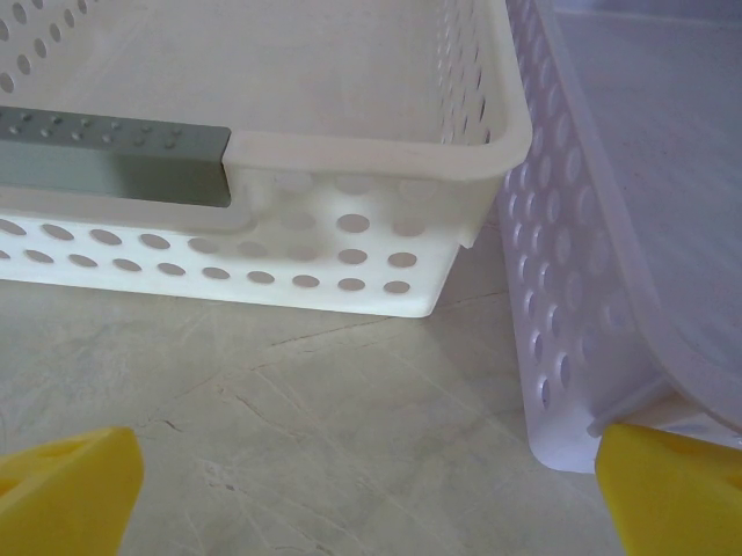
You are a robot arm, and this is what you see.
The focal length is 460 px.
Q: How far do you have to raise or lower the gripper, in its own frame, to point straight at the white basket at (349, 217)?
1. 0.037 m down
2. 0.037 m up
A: 2.
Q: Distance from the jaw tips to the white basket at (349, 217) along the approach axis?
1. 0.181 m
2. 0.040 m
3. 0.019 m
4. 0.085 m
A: 2.
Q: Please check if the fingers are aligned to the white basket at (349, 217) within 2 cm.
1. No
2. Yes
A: 1.
